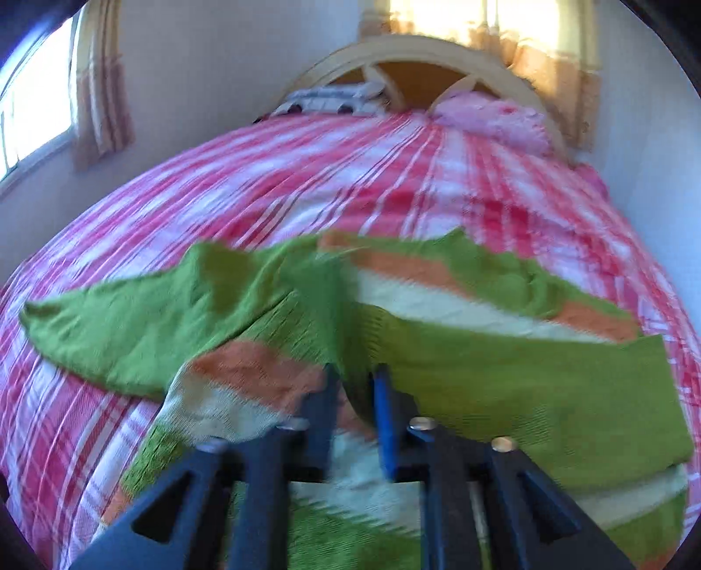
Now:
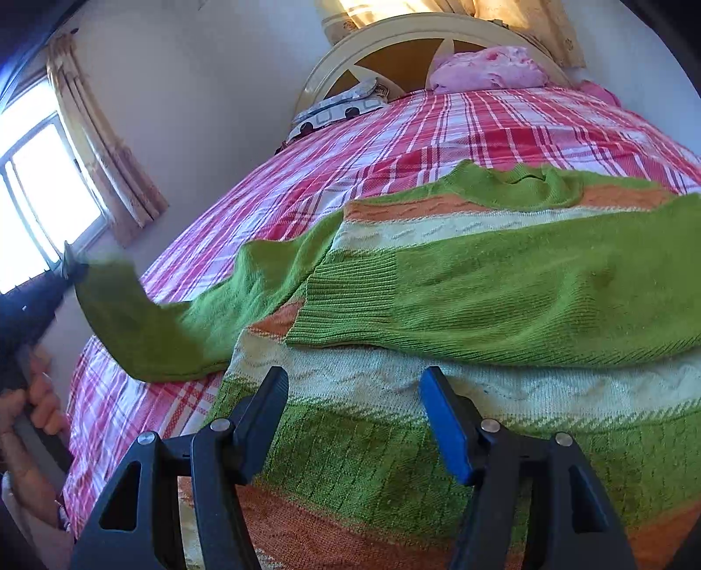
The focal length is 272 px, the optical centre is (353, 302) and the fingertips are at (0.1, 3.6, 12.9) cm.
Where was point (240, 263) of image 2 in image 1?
[189, 261]
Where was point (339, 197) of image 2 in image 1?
[313, 213]
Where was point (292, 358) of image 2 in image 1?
[238, 417]
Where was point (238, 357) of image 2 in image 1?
[174, 401]
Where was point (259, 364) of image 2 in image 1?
[196, 417]
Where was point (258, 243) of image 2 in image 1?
[213, 244]
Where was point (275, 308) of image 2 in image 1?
[221, 342]
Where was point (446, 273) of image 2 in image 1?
[425, 364]
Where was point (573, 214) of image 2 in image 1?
[551, 330]
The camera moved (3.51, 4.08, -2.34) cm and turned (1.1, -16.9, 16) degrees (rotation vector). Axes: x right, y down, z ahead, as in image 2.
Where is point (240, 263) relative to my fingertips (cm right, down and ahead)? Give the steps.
Match in image 1: (189, 261)
Lens distortion: too large to triangulate
Depth ≈ 27.1 cm
Right of the camera ≈ -12.2 cm
Down from the camera ≈ -4.2 cm
Offset = (right, down, depth) − fingertips = (-12.2, -4.2, 27.1) − (0.1, 3.6, 12.9) = (-12.3, -7.8, 14.2) cm
Between the fingers? no
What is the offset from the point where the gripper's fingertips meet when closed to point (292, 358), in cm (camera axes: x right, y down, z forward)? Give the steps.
Match in image 1: (238, 417)
Lens distortion: too large to triangulate
Depth ≈ 14.8 cm
Right of the camera ≈ -3.5 cm
Down from the camera ≈ 3.2 cm
Offset = (right, down, depth) − fingertips = (-3.5, 3.2, 14.8) − (0.1, 3.6, 12.9) = (-3.6, -0.4, 1.9) cm
Between the fingers? no
